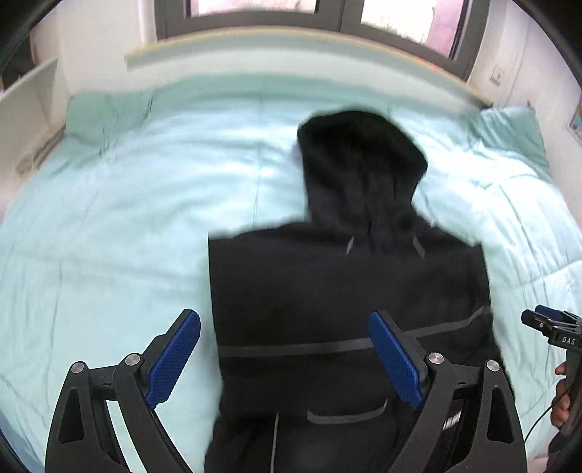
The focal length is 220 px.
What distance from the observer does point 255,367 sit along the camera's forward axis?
21.7 cm

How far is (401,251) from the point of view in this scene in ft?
1.04

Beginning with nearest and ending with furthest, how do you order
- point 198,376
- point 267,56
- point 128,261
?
point 198,376, point 128,261, point 267,56

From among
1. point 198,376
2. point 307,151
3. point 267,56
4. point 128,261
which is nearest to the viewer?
point 198,376

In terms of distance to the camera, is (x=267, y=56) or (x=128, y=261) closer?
(x=128, y=261)

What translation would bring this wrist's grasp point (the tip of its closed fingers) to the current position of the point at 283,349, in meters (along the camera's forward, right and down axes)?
(0.102, -0.003, 0.080)

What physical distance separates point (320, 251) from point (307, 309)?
0.270 ft

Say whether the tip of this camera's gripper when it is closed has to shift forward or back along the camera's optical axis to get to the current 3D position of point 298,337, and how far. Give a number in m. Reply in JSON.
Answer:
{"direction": "forward", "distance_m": 0.110}

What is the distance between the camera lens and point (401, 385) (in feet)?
0.23

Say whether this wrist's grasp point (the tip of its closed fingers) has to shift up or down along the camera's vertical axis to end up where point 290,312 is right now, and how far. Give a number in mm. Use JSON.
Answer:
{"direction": "down", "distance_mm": 42}

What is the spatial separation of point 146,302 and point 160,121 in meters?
0.47

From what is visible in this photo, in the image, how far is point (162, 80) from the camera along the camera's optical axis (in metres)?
0.48

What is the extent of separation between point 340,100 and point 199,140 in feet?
1.30

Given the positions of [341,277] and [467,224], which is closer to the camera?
[341,277]

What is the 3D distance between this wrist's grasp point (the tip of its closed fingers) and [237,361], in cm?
13.7

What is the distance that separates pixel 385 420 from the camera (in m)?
0.19

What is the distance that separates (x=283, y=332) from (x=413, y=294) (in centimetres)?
19.3

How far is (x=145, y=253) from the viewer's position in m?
0.28

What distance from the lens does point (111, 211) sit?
0.31 meters

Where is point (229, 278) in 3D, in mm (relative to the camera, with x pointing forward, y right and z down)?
(267, -69, 39)

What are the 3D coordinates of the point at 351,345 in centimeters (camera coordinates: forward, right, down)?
(23.8, 7.6, 11.6)

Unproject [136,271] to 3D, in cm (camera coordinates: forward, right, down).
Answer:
(26.1, -20.8, 3.4)

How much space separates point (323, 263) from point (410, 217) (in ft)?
0.62

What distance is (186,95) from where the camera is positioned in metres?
0.48

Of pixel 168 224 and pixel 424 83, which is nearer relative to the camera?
pixel 168 224

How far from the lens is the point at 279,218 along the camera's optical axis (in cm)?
33.4

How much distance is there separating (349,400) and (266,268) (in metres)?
0.19
